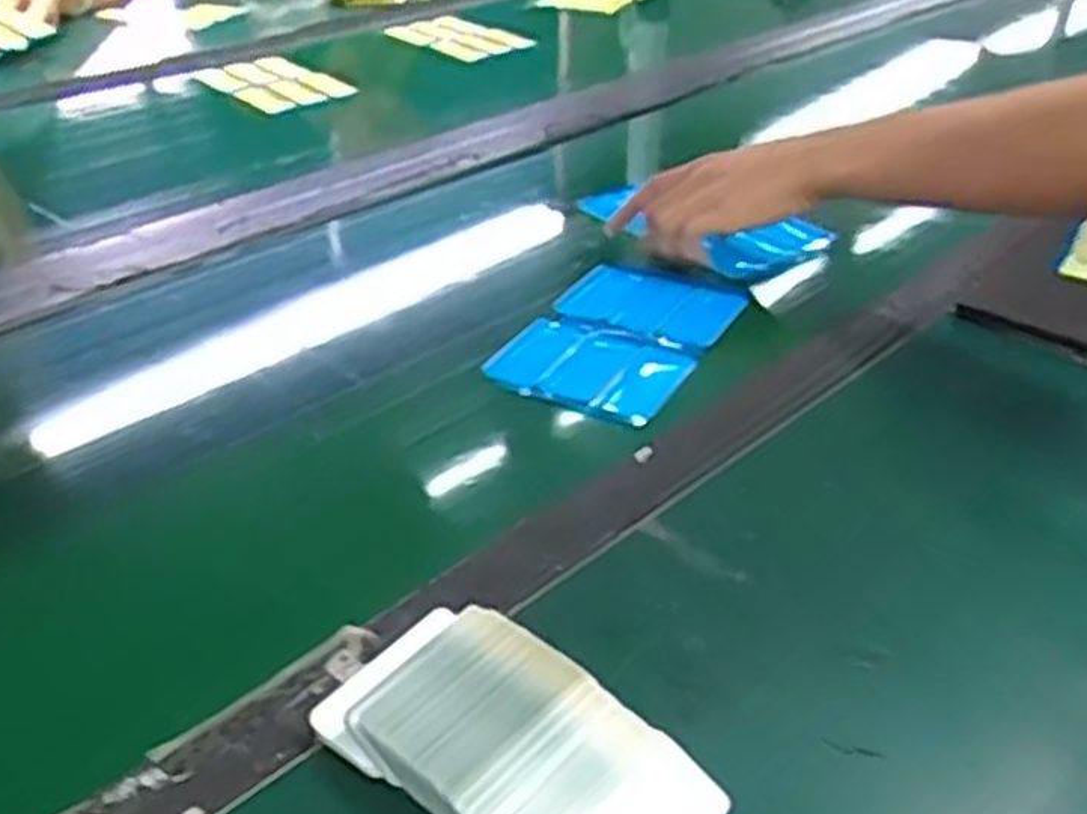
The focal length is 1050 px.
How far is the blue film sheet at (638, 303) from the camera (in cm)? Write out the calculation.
Edges: (569, 287), (731, 324)
Physical size ≈ 12.1 cm
Size in pixels = sqrt((731 - 569)^2 + (324 - 287)^2) = 166 px
Distance = focal length * physical size / size in pixels = 1050 * 12.1 / 166 = 76.5 cm
